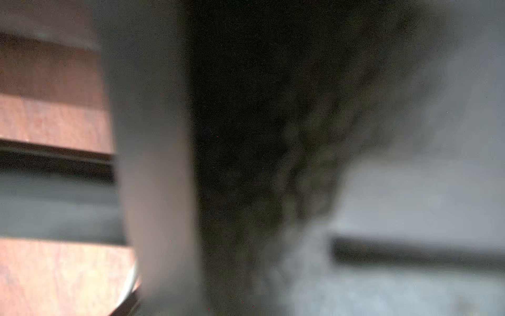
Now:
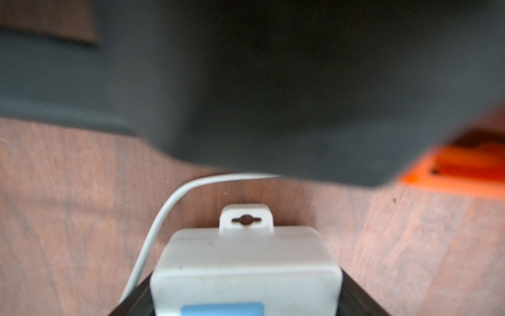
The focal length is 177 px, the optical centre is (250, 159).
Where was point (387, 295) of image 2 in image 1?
out of view
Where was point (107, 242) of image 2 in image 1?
[98, 289]
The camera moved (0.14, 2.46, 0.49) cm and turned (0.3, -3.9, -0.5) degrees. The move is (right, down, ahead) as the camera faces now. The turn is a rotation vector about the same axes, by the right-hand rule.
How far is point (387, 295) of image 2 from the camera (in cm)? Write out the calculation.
In image 1: out of view, so can't triangulate
Estimated depth ~ 11.6 cm
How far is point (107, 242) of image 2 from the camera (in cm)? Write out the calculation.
In image 1: (98, 289)
Lens distortion: small, but non-square pixels can throw off triangulation
Estimated depth ~ 10.1 cm
